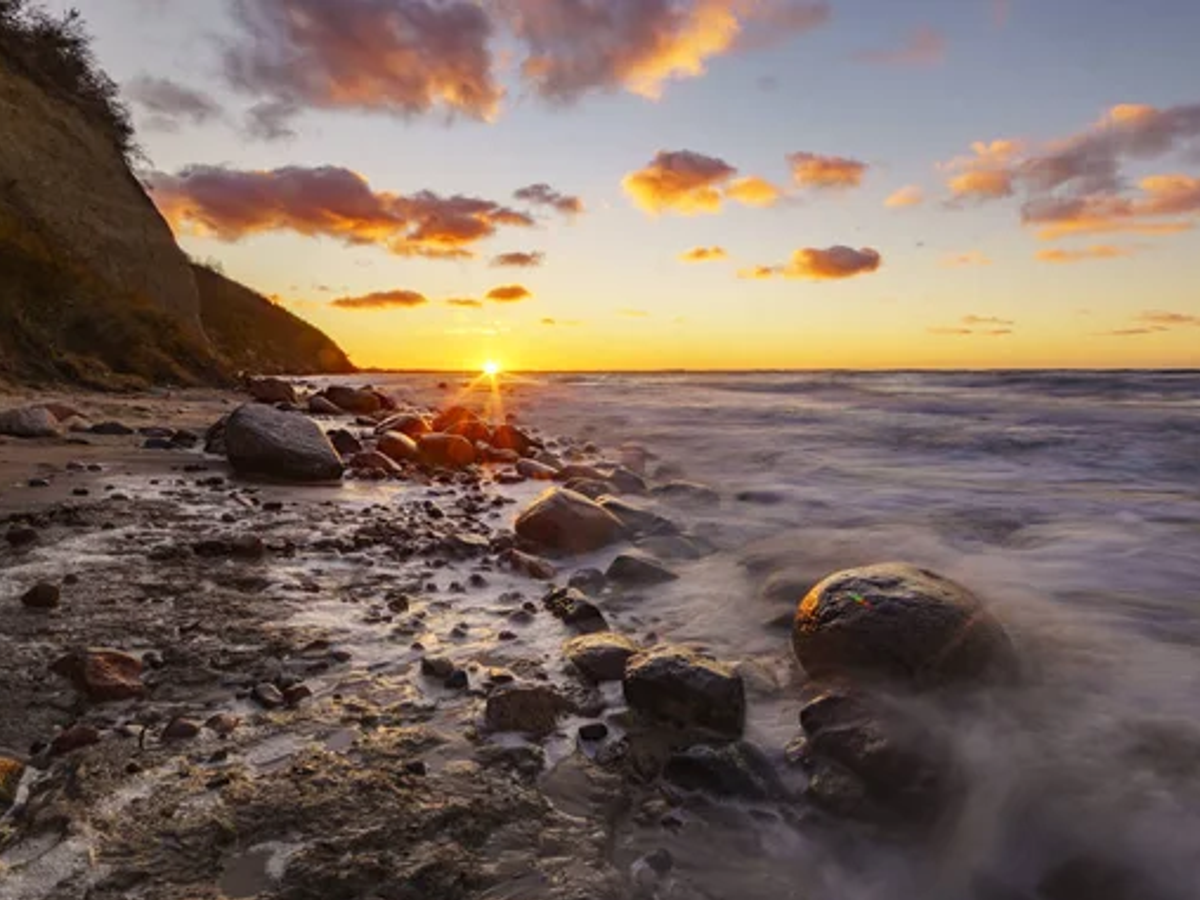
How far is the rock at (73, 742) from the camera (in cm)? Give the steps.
Edges: (48, 749), (98, 731)
Actual span: about 18.2 cm
Span in the image = sqrt((98 - 48)^2 + (749 - 731)^2) = 53 px
Focal length: about 720 px
Depth = focal length * actual span / span in the image = 720 * 18.2 / 53 = 247.2 cm
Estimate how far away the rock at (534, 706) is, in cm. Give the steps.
Edges: (484, 702), (573, 710)
Actual span: about 38.5 cm
Span in the image = sqrt((573 - 484)^2 + (710 - 702)^2) = 89 px
Depth = focal length * actual span / span in the image = 720 * 38.5 / 89 = 311.5 cm
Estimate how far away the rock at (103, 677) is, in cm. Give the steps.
Edges: (51, 667), (144, 667)
Actual span: about 37.1 cm
Span in the image = 144 - 51 = 93 px
Depth = focal length * actual span / span in the image = 720 * 37.1 / 93 = 287.2 cm
